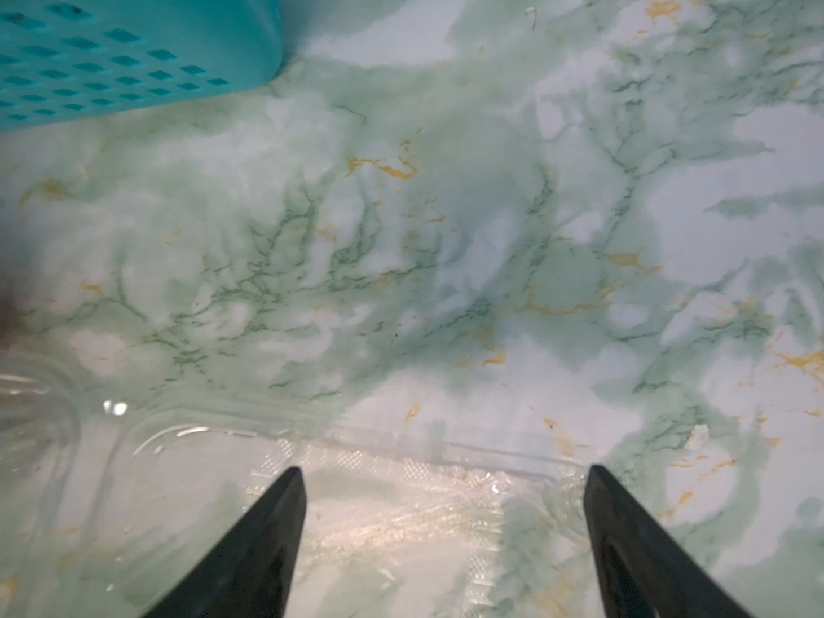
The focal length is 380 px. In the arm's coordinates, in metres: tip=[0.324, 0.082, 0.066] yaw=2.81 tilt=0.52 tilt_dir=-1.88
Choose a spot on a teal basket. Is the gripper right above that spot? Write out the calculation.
Teal basket: at (20, 34)
Going straight down, the gripper lands at: (436, 414)
Error right in the image ~ -0.107 m
Error up in the image ~ 0.106 m
Image right, in the arm's axes = (cos(yaw), sin(yaw)) = (cos(2.81), sin(2.81)) = (-0.946, 0.326)
Image up, in the arm's axes = (-sin(yaw), cos(yaw)) = (-0.326, -0.946)
Move = error right * image right + error up * image up = -0.107 * (-0.946, 0.326) + 0.106 * (-0.326, -0.946) = (0.067, -0.135) m
New position = tip + move = (0.324, 0.082) + (0.067, -0.135) = (0.391, -0.053) m
Distance to move = sqrt(0.067**2 + (-0.135)**2) = 0.151 m
Lined up (within 0.02 m)? 0.151 >= 0.02, so no
